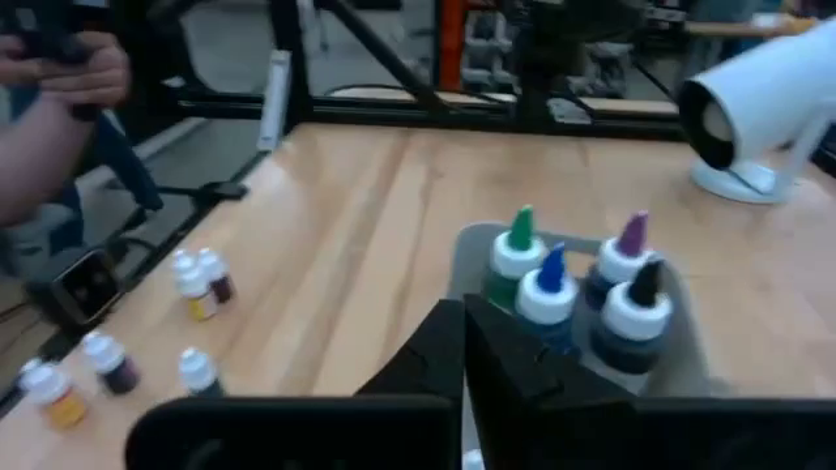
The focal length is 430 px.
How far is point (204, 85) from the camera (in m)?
0.710
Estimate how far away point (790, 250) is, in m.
0.398
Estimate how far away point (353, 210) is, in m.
0.460
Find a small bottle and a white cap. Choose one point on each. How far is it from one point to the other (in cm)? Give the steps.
Small bottle: at (114, 367), depth ≈ 26.4 cm
White cap: at (199, 372), depth ≈ 24.7 cm
Offset across the image ≈ 6.3 cm
Depth offset = 26.4 - 24.7 = 1.7 cm
Total distance = √(offset across the image² + depth offset²) = √(6.3² + 1.7²) = 6.5 cm
